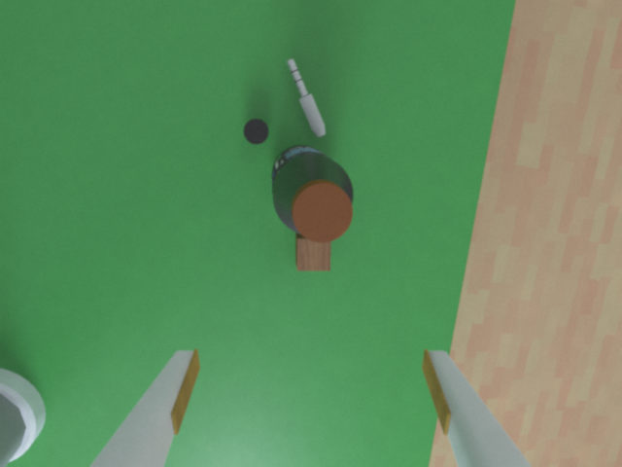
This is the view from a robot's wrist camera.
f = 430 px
the block at <312, 254> vs the bottle at <315, 198> closest ... the bottle
more distant: the spot at pixel <541, 74> or the plug at <307, 101> ... the spot at pixel <541, 74>
the cap at <256, 131> range from camera ... 33.4 cm
